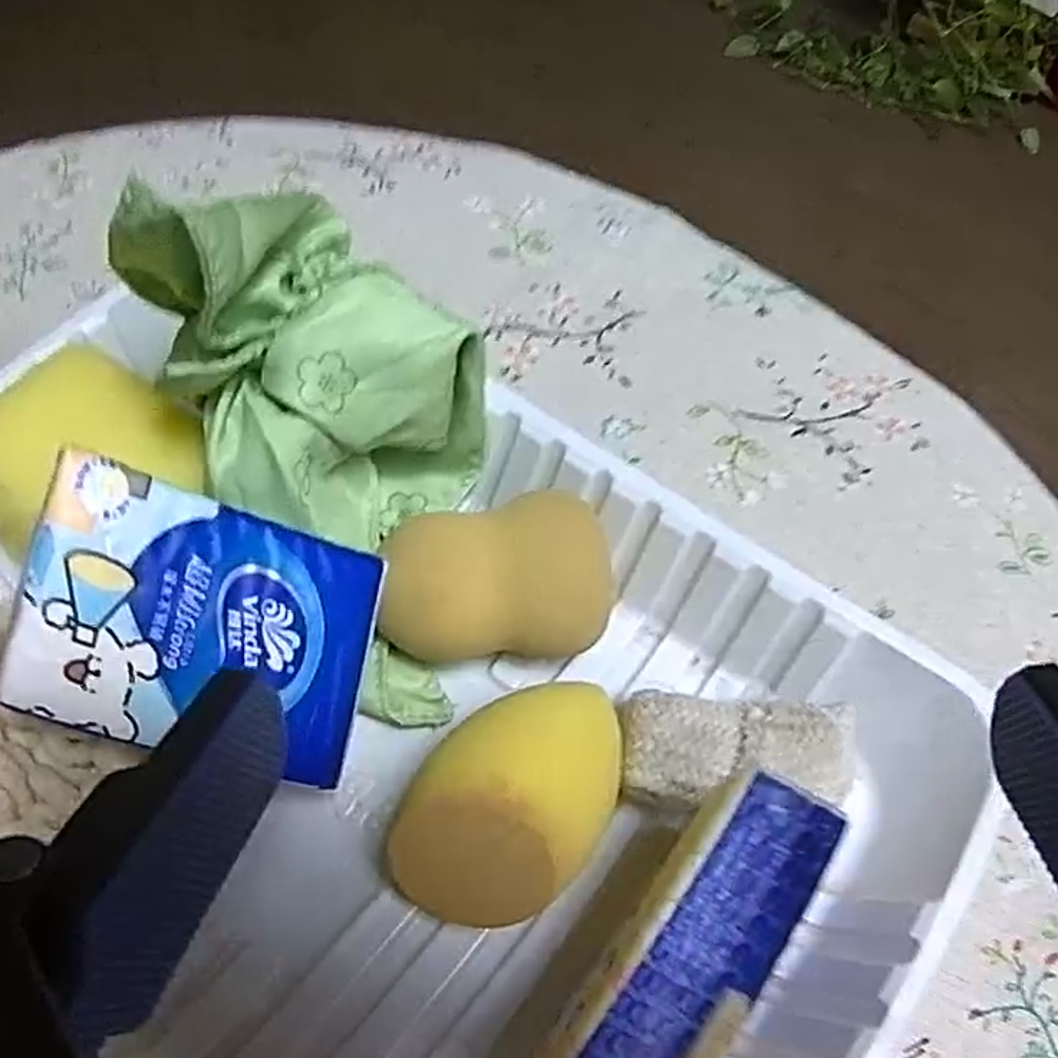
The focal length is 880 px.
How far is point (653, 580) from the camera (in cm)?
22.0
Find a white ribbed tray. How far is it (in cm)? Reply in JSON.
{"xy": [920, 722], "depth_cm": 19.8}
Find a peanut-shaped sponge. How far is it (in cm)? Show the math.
Position in the image: (487, 579)
Edge pixels: (494, 507), (499, 658)
Span in pixels = √((499 − 494)² + (658 − 507)²) = 151 px
Physical span ≈ 3.4 cm
Depth = focal length × physical span / span in pixels = 880 × 3.4 / 151 = 19.8 cm
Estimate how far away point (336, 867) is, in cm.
17.2
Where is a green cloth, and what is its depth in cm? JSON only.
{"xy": [315, 349], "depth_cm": 19.2}
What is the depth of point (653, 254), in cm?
31.7
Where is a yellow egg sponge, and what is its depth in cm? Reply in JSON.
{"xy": [501, 801], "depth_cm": 15.5}
